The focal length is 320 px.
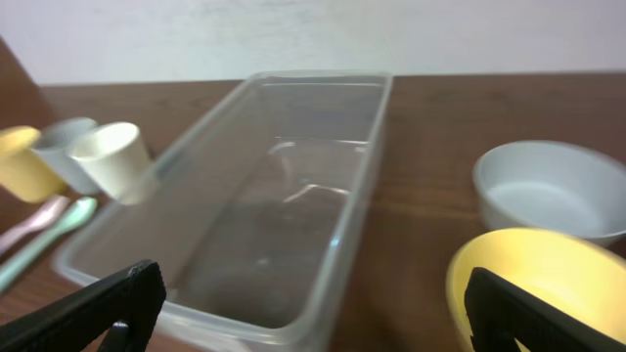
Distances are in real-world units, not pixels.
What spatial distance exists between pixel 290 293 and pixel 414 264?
11.2 cm

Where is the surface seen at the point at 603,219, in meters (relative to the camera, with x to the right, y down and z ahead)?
(0.258, 0.039, 0.276)

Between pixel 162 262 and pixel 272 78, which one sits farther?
pixel 272 78

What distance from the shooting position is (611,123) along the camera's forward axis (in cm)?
38.6

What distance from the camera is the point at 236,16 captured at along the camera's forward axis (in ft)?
1.985

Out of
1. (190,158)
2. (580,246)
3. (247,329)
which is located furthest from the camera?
(190,158)

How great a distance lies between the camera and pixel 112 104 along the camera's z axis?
2.287 ft

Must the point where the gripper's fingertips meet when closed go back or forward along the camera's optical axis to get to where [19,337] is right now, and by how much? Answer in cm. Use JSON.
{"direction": "back", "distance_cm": 3.9}

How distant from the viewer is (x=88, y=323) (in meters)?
0.066

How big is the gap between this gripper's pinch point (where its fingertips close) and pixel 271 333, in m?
0.075

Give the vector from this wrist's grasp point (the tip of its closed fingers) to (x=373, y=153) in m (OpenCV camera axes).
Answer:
(0.056, -0.054, 0.185)

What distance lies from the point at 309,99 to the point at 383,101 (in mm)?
129

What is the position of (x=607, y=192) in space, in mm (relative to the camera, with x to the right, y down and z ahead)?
(261, 15, 276)

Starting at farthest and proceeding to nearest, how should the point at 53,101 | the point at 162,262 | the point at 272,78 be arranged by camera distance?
the point at 53,101
the point at 272,78
the point at 162,262

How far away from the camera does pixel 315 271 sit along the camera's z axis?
0.289 metres

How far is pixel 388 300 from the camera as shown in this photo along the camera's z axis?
0.258m

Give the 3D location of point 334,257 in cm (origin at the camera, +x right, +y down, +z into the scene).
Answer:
(1.4, 4.9, 18.6)

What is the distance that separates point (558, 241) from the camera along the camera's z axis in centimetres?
22.6

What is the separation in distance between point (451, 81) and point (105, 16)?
2.393 feet

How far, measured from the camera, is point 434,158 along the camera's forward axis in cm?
38.5

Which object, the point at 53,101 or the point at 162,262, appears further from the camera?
the point at 53,101

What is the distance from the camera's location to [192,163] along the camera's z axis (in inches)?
12.41

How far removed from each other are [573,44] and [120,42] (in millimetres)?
877

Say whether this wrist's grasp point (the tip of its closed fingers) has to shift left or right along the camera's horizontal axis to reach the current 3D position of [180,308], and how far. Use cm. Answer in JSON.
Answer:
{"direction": "left", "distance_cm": 6.9}

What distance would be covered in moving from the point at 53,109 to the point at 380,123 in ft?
2.644

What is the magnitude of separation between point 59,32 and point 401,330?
3.159 ft

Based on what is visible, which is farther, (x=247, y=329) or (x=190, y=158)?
(x=190, y=158)
